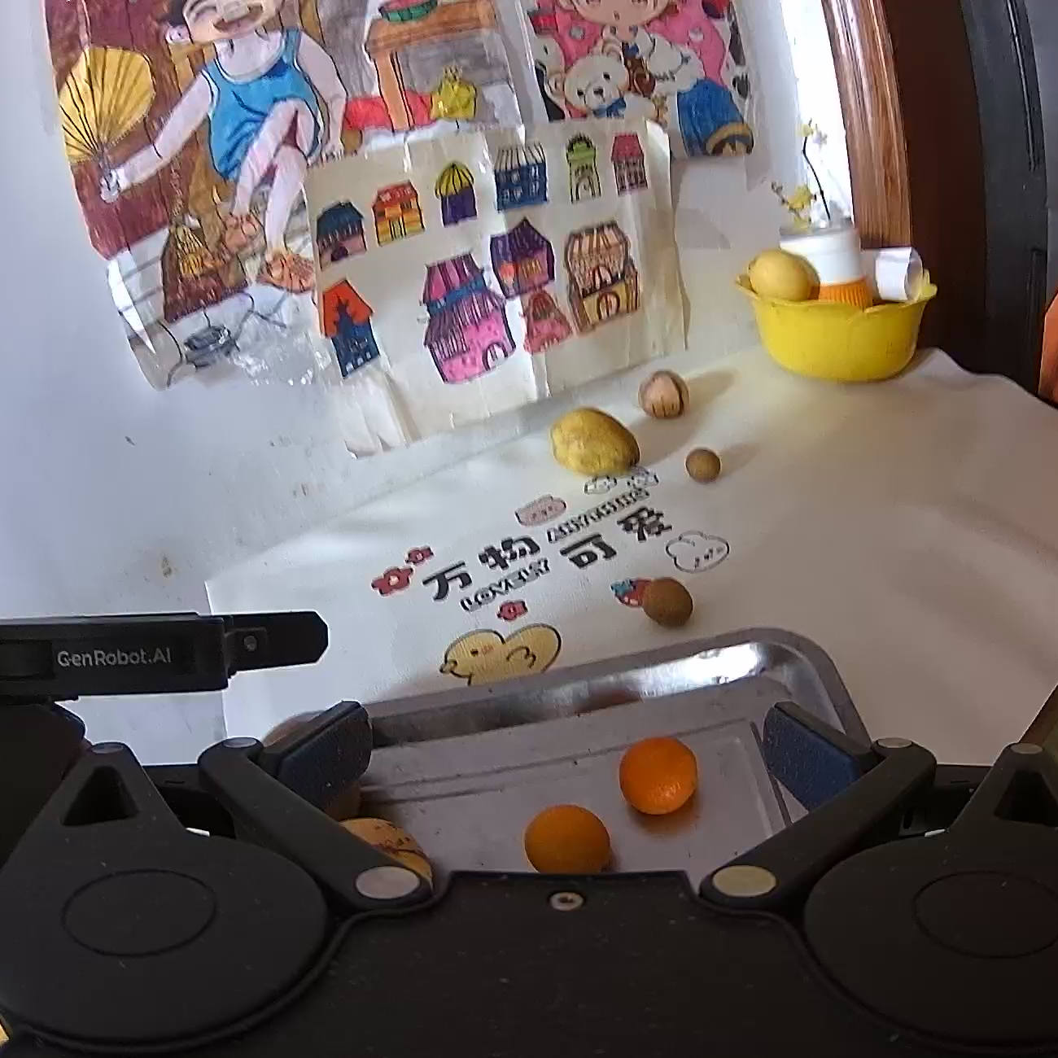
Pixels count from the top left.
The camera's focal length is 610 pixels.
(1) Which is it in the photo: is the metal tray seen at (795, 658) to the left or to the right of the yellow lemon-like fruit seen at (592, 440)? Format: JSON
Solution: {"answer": "right"}
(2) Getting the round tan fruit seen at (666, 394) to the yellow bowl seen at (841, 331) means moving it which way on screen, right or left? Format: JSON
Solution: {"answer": "right"}
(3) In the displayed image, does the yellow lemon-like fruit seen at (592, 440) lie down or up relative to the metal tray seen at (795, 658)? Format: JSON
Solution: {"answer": "up"}
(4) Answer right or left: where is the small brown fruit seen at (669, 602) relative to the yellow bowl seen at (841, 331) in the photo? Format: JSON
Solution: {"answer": "left"}
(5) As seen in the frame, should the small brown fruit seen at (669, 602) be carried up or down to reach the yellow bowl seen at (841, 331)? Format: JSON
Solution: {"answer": "up"}
